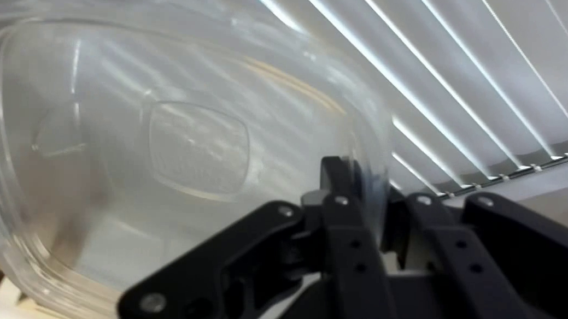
Of the spot at pixel (257, 96) and the spot at pixel (378, 277), the camera is closer to the spot at pixel (378, 277).
From the lens, the spot at pixel (176, 153) is about 22.4 cm away.
The distance separating the spot at pixel (176, 153) and the spot at pixel (455, 31) is roughly 68.0 cm.
